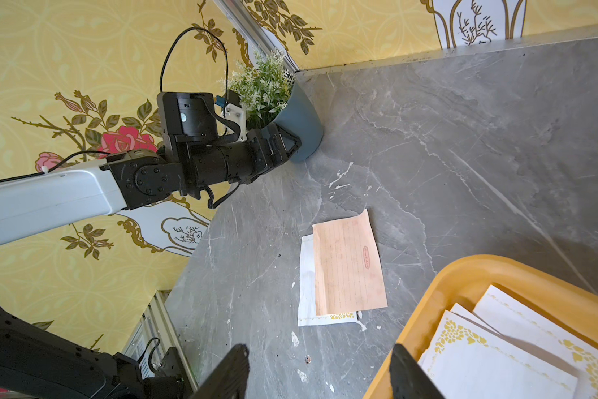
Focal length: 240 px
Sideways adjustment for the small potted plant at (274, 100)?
About 7.2 centimeters to the left, I think.
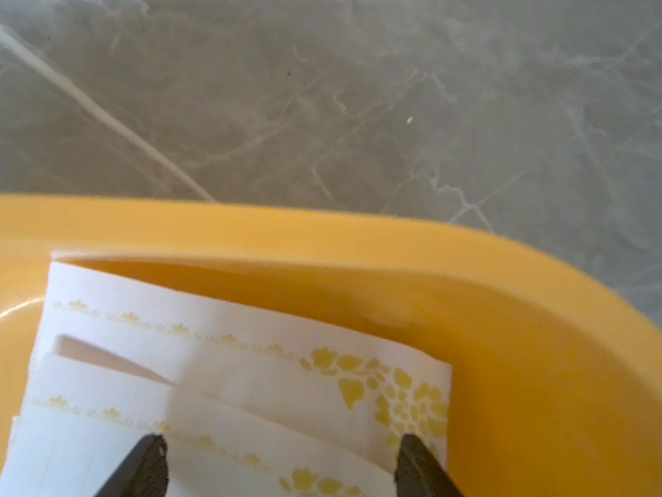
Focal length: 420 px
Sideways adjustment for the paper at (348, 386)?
About 1.6 centimeters to the right, I think.
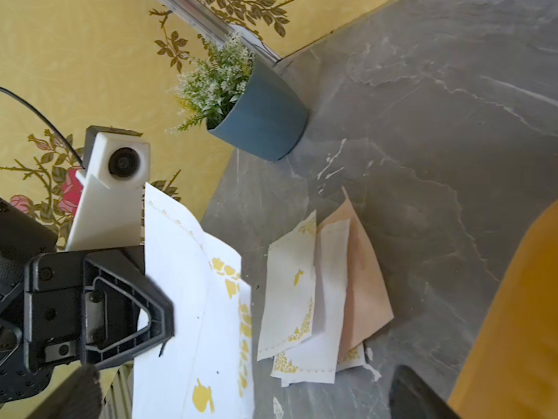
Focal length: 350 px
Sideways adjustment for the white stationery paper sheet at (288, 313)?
About 5.5 centimeters to the right, I think.
